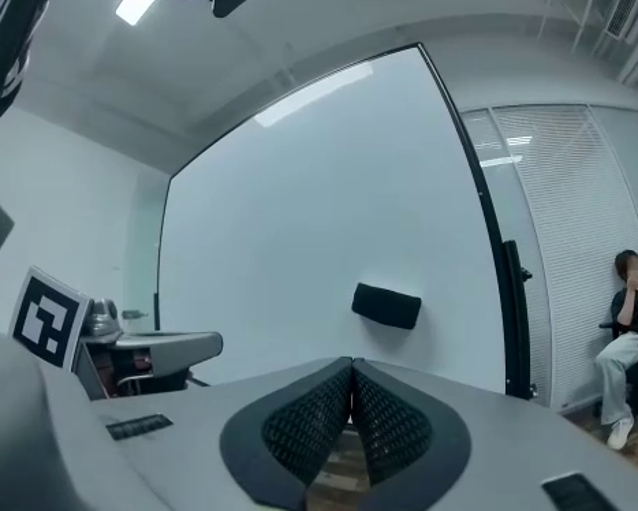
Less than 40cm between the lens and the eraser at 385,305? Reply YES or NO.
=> YES.
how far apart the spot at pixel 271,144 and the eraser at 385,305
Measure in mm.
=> 511mm.
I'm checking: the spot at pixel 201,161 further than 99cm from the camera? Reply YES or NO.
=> NO.
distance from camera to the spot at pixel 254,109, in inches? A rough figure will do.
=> 86in.
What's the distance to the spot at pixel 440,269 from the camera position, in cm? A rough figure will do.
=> 29cm.
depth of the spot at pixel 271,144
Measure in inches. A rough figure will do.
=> 21in.
